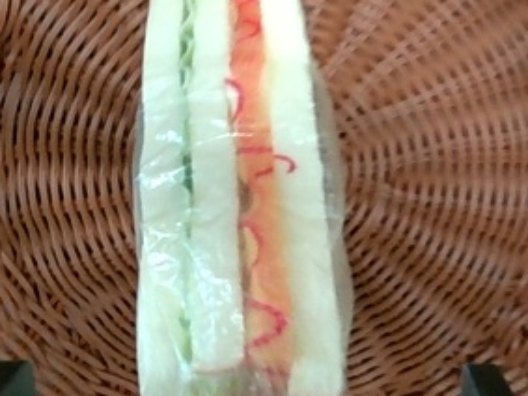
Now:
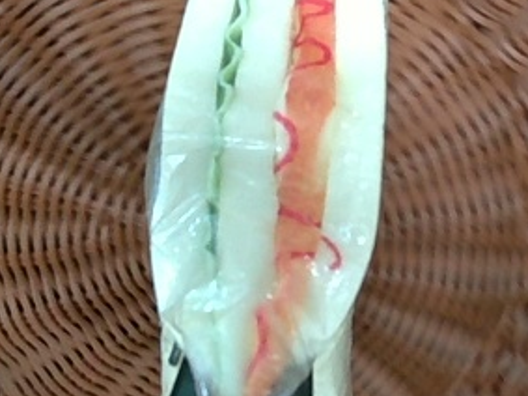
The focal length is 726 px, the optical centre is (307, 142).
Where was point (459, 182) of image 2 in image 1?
[491, 104]
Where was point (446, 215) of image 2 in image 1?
[480, 137]
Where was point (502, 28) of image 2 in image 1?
out of view
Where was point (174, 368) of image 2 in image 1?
moved
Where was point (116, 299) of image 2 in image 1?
hidden
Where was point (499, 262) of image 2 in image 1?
out of view
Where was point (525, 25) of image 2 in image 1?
out of view
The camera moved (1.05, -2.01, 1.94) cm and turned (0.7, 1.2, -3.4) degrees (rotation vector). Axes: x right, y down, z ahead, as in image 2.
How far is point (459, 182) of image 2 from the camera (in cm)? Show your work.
Match in image 1: (491, 104)
Lens distortion: small
Corrected for the turn = (491, 104) rotated by (-0.7, -1.2, 3.4) degrees = (476, 124)
Shift in y = 124 - 182 = -58 px
Pixels from centre = 124 - 142 = -18 px
Depth = (focal length · move down - pixels from centre · move ahead) / shift = (726 · (-2.01) - (-18) · 1.94) / (-58) = (-1459.26 - (-34.92)) / (-58) = -1424.34 / (-58) = 24.6 cm
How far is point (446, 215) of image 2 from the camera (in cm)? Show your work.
Match in image 1: (480, 137)
Lens distortion: small
Corrected for the turn = (480, 137) rotated by (-0.7, -1.2, 3.4) degrees = (464, 156)
Shift in y = 156 - 215 = -59 px
Pixels from centre = 156 - 142 = 14 px
Depth = (focal length · move down - pixels from centre · move ahead) / shift = (726 · (-2.01) - 14 · 1.94) / (-59) = (-1459.26 - 27.16) / (-59) = -1486.42 / (-59) = 25.2 cm
